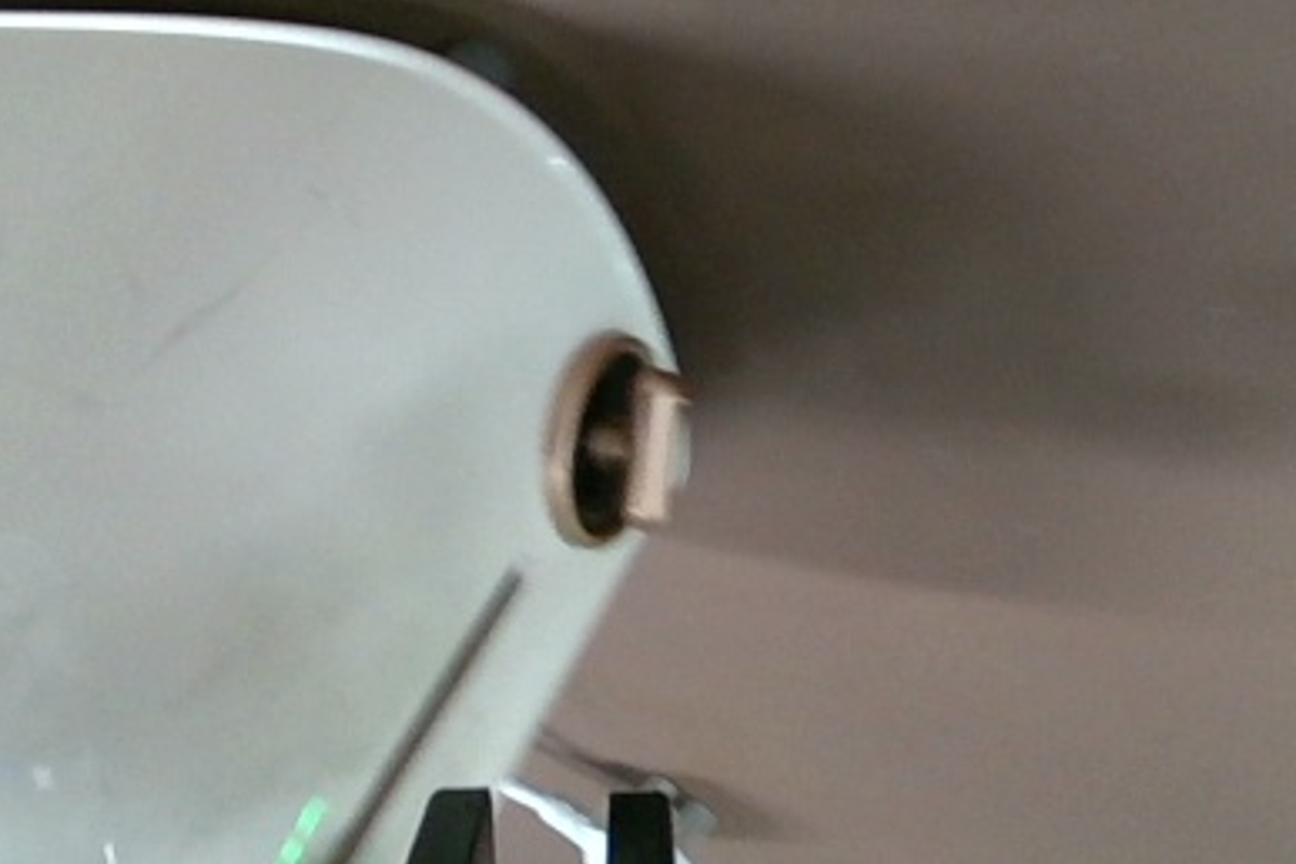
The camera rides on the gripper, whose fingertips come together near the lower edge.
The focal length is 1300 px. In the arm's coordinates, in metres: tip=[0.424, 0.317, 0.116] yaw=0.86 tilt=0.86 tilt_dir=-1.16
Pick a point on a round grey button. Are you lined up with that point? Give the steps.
Round grey button: pixel (624, 450)
Going straight down, the gripper lands at: (890, 213)
Gap right in the picture ≈ -0.030 m
Gap up in the picture ≈ -0.032 m
Picture right, in the arm's axes = (cos(yaw), sin(yaw)) = (cos(0.86), sin(0.86)) = (0.652, 0.758)
Picture up, in the arm's axes = (-sin(yaw), cos(yaw)) = (-0.758, 0.652)
Move = gap right × picture right + gap up × picture up = -0.030 × (0.652, 0.758) + (-0.032) × (-0.758, 0.652) = (0.005, -0.044) m
New position = tip + move = (0.424, 0.317) + (0.005, -0.044) = (0.429, 0.273) m
Length of the move = √(0.005² + (-0.044)²) = 0.044 m
Lined up (within 0.02 m)? 0.044 ≥ 0.02, so no
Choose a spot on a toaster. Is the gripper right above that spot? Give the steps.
Toaster: pixel (88, 487)
Going straight down, the gripper lands at: (890, 213)
Gap right in the picture ≈ -0.075 m
Gap up in the picture ≈ 0.015 m (measured in the arm's xy plane; from this camera angle, the point appears below the landing spot)
Picture right, in the arm's axes = (cos(yaw), sin(yaw)) = (cos(0.86), sin(0.86)) = (0.652, 0.758)
Picture up, in the arm's axes = (-sin(yaw), cos(yaw)) = (-0.758, 0.652)
Move = gap right × picture right + gap up × picture up = -0.075 × (0.652, 0.758) + 0.015 × (-0.758, 0.652) = (-0.060, -0.047) m
New position = tip + move = (0.424, 0.317) + (-0.060, -0.047) = (0.364, 0.270) m
Length of the move = √((-0.060)² + (-0.047)²) = 0.076 m
Lined up (within 0.02 m)? 0.076 ≥ 0.02, so no
